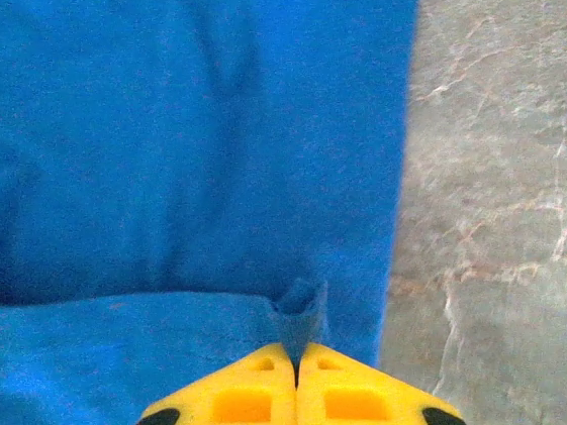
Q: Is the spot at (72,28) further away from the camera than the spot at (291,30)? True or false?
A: True.
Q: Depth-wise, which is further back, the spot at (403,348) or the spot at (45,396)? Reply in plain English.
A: It's the spot at (45,396).
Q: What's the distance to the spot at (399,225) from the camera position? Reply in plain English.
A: Maybe 5.1 in.
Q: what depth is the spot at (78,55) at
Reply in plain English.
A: 6.6 in.
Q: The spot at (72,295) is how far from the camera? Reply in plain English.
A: About 6.5 in.
